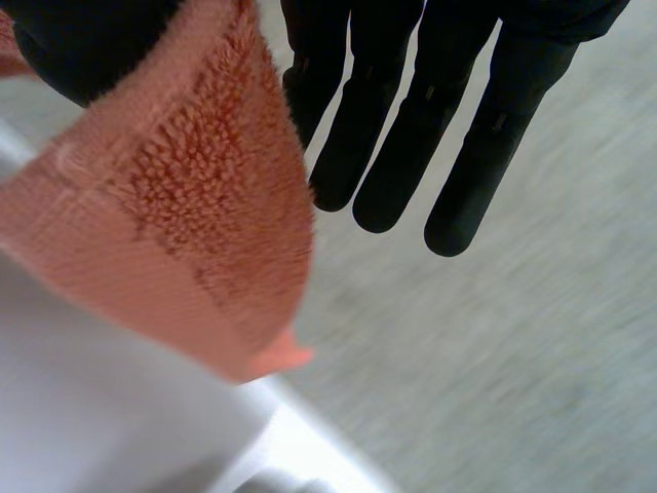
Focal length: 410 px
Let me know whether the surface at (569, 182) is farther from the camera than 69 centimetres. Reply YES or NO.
NO.
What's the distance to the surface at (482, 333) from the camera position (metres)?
0.544 metres.
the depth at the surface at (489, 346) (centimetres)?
54.4 centimetres.
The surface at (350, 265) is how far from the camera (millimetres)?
563 millimetres.
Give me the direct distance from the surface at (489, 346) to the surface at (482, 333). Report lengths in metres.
0.020 metres.
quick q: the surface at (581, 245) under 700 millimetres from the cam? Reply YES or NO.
YES.
